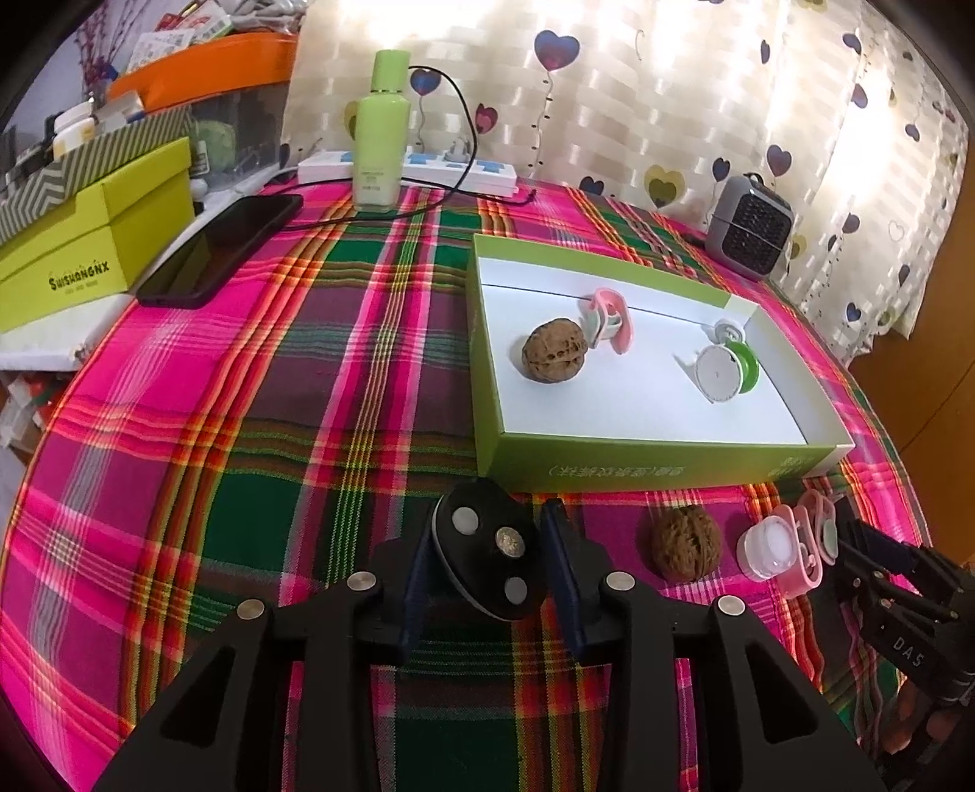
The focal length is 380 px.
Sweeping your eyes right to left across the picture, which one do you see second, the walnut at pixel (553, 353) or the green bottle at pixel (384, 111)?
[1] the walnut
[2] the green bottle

2

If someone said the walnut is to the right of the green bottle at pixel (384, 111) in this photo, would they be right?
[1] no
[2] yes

2

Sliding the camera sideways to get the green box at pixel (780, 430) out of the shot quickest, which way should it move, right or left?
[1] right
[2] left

2

